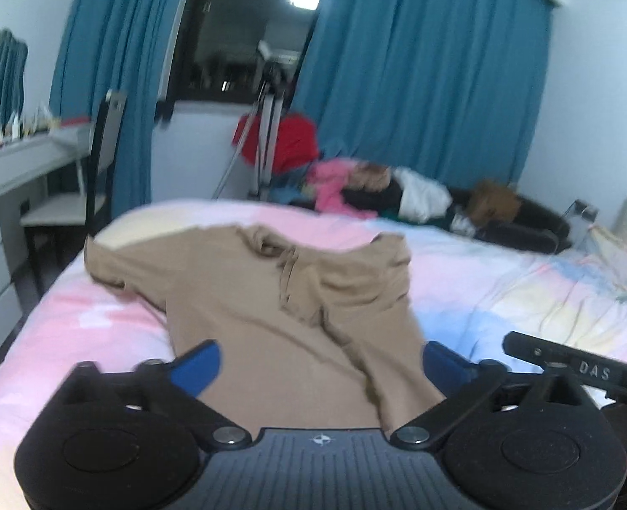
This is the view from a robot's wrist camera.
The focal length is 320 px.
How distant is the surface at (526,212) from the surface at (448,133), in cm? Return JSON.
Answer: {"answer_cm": 68.0}
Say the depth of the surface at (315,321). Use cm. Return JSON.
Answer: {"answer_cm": 36.6}
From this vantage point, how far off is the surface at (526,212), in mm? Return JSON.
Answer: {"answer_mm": 1567}
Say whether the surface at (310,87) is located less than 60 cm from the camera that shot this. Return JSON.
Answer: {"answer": false}
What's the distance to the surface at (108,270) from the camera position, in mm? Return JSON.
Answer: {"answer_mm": 360}
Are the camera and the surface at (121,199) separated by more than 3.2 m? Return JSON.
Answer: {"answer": false}
